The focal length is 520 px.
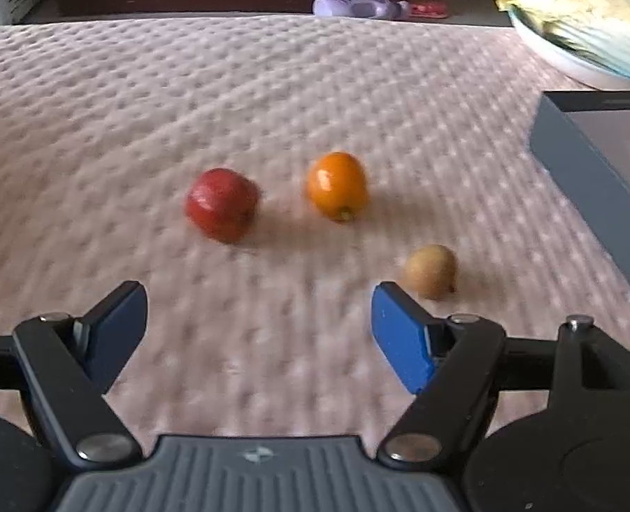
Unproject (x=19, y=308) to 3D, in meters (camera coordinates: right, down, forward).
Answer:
(-0.132, 0.028, 0.209)

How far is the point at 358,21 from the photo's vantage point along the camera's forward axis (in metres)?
0.464

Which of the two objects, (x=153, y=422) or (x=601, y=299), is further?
(x=601, y=299)

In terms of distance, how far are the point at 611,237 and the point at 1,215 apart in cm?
33.5

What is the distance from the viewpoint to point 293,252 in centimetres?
25.2

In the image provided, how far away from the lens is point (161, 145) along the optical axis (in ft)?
0.993

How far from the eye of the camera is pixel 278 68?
38.5cm

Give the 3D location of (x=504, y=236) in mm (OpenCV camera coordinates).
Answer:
(102, -8, 269)

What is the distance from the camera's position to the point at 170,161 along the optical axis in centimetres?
29.2

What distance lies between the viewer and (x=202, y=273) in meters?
0.237

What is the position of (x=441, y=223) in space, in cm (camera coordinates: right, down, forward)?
(6.8, -1.6, 27.3)

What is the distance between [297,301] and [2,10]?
171.8cm

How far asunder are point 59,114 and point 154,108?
0.068m

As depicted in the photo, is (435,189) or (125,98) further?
(125,98)

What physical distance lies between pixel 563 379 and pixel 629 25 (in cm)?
44.8

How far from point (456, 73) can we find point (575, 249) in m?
0.200

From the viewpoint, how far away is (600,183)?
0.260 metres

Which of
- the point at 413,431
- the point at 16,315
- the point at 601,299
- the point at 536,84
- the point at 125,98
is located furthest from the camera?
the point at 536,84

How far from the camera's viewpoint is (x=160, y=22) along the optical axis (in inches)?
17.44

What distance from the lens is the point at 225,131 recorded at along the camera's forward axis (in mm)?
320

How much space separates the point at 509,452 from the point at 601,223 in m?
0.248

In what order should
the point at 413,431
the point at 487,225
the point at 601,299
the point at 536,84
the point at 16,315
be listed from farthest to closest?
1. the point at 536,84
2. the point at 487,225
3. the point at 601,299
4. the point at 16,315
5. the point at 413,431

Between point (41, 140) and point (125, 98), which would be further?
point (125, 98)
